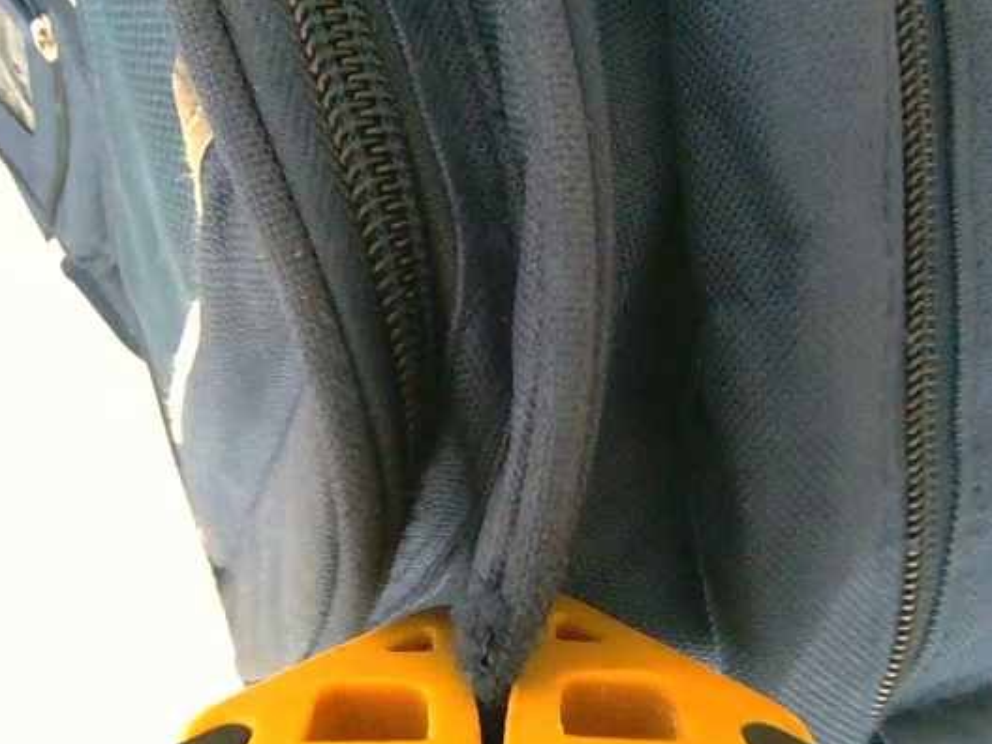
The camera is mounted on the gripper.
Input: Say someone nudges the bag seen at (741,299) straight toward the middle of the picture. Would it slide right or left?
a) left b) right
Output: a
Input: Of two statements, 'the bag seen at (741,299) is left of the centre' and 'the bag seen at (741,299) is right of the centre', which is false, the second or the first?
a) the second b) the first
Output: b
